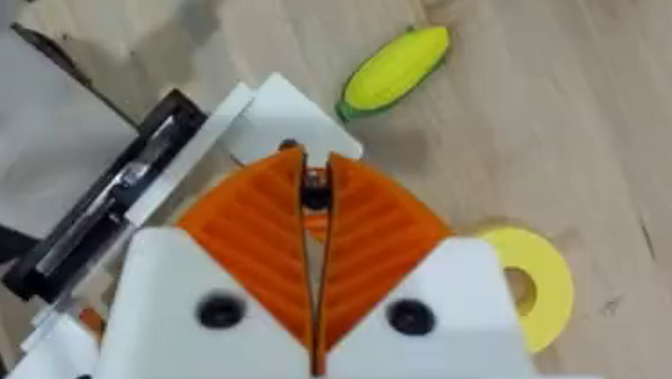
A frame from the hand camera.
distance camera the surface at column 155, row 220
Answer in centimeters.
Answer:
Approx. 26.8 cm.
In this image, which is closer: the surface at column 629, row 372 or the holder at pixel column 279, row 110?
Answer:
The holder at pixel column 279, row 110.
Depth to the vegetable at pixel column 396, row 69, please. Answer in centimeters.
Answer:
Approx. 42.2 cm.
Tell me whether the surface at column 33, row 24 is closer to the camera than the surface at column 568, row 333.
Answer:
Yep.
Camera distance of the surface at column 261, row 115? Answer in centimeters.
Answer:
Approx. 27.4 cm.
What distance separates the surface at column 270, row 146 from the camera? Answer in centimeters.
Answer:
Approx. 27.7 cm.
So how far away from us is the surface at column 414, row 22 in this picture? Answer in centimeters.
Answer:
Approx. 45.3 cm.
